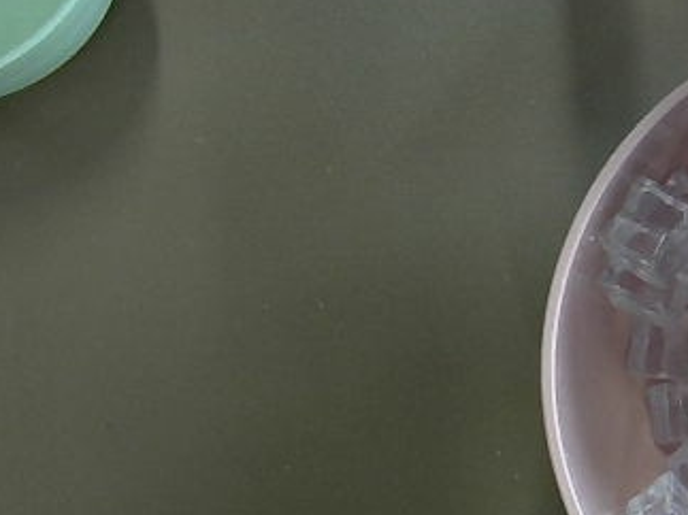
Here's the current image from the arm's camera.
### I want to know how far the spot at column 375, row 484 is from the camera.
about 0.351 m

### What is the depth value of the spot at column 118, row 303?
about 0.378 m

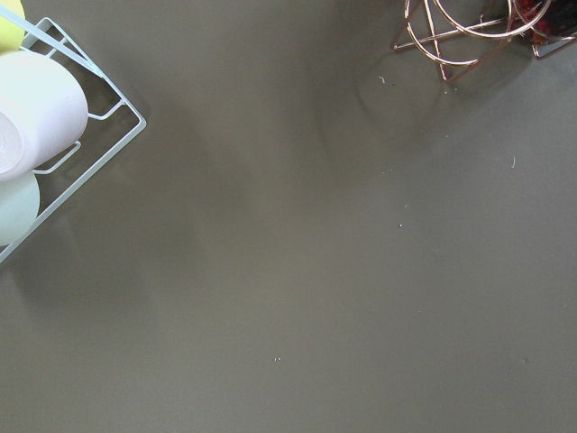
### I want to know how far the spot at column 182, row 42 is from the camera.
about 0.392 m

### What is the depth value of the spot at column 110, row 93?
about 0.393 m

